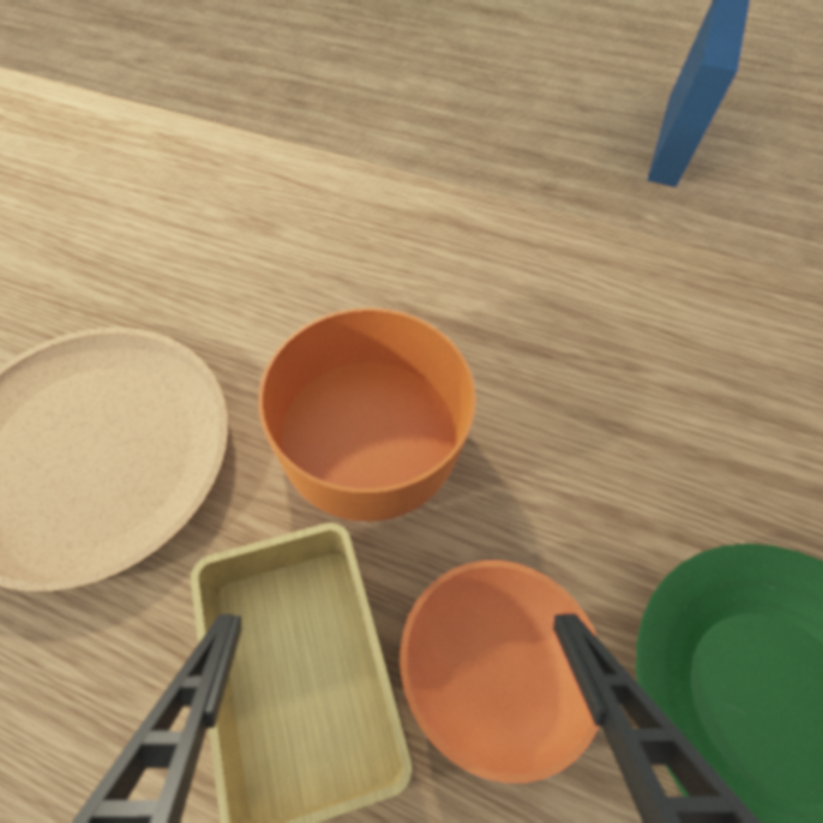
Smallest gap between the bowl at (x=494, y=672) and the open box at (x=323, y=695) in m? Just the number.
0.006
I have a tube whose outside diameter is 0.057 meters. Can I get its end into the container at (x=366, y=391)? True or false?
true
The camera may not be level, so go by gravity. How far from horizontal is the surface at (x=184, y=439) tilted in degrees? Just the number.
2
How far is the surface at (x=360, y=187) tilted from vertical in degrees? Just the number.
90
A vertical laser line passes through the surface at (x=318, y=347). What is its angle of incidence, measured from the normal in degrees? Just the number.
86
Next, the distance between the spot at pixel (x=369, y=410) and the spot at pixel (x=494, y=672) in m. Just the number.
0.162
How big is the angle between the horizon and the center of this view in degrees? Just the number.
60
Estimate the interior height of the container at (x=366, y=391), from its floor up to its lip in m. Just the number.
0.047
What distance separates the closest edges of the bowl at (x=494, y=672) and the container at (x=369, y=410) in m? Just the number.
0.041
